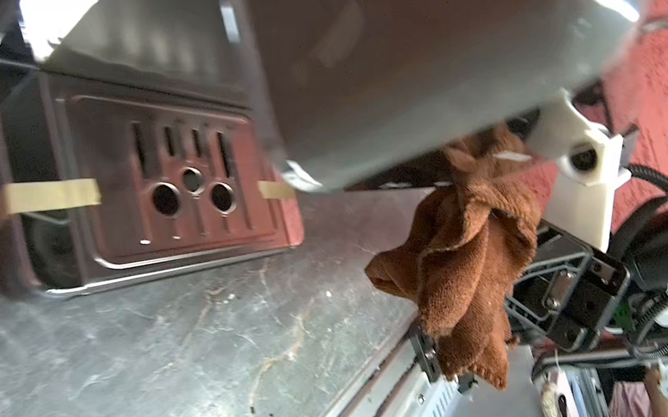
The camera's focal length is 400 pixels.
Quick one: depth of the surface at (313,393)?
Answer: 13.2 inches
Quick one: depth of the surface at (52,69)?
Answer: 8.9 inches
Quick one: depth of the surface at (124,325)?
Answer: 9.9 inches
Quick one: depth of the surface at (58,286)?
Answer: 8.1 inches
